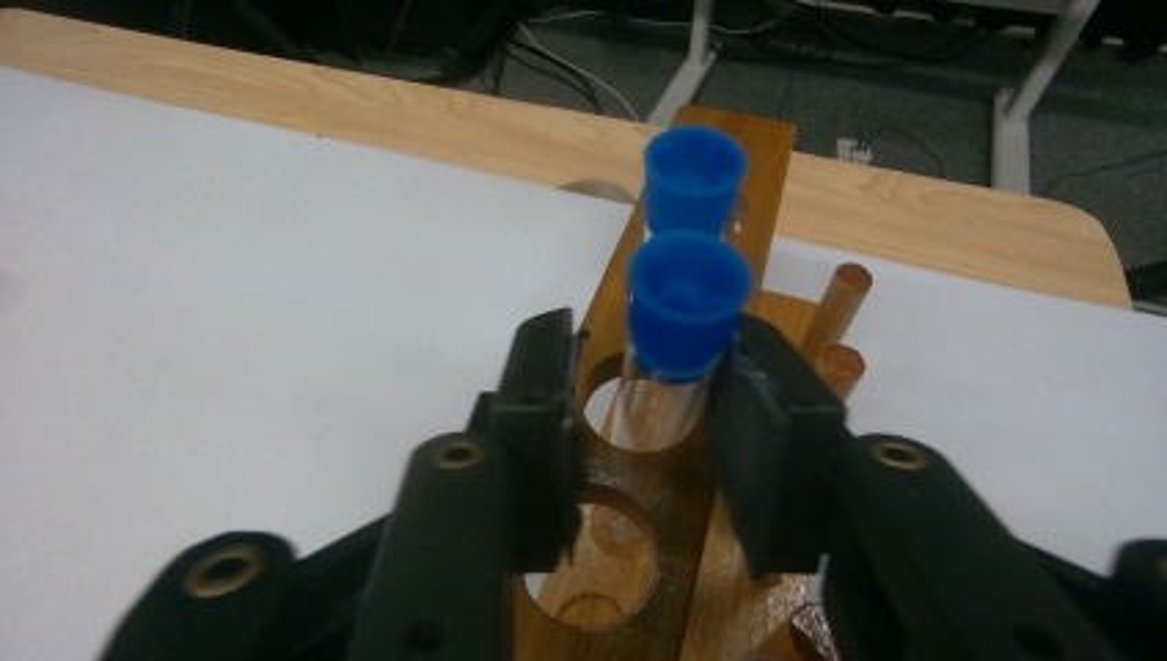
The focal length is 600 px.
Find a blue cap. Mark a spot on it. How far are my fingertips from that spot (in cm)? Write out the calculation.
Where the fingertips would meet: pixel (629, 364), depth ≈ 11.2 cm
Blue cap: pixel (692, 268), depth ≈ 6.9 cm
Forward = object depth − fingertip depth = 6.9 − 11.2 = -4.3 cm
Right of the fingertips ≈ 0.4 cm
Down from the fingertips ≈ -1.4 cm
Total distance = √(forward² + right² + down²) = √((-4.3)² + 0.4² + (-1.4)²) = 4.5 cm
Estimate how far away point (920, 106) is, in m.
1.474
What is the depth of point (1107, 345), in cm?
22.5
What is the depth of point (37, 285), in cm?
25.9
